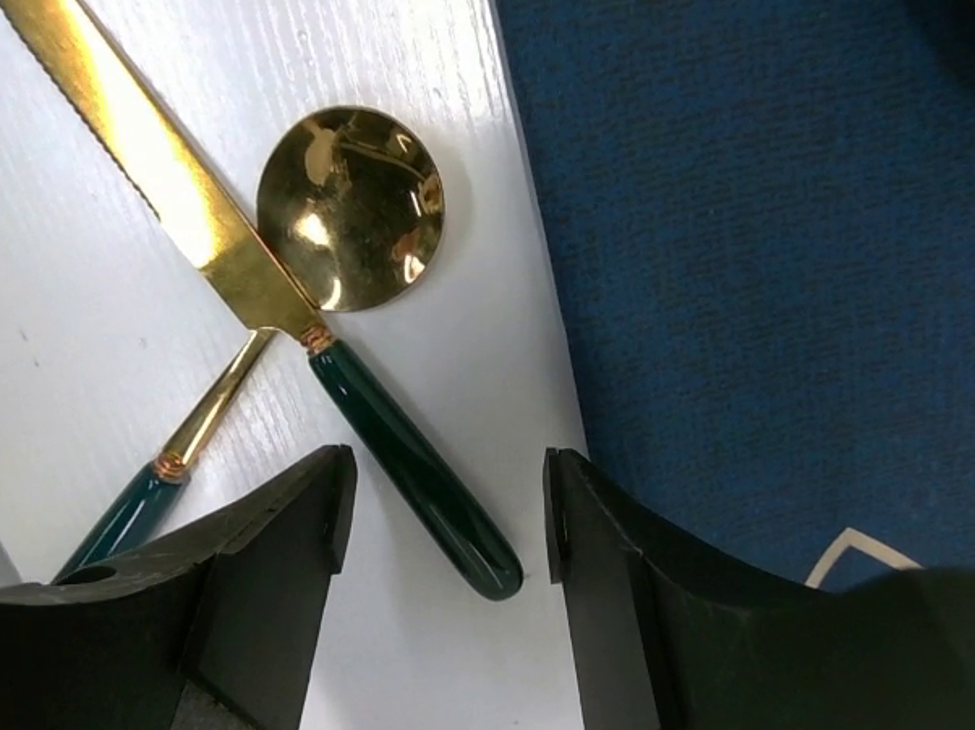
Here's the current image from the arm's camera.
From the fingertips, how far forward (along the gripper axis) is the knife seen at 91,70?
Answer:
5.4 cm
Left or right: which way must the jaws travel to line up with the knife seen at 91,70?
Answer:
Left
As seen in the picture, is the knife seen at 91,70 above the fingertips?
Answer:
Yes
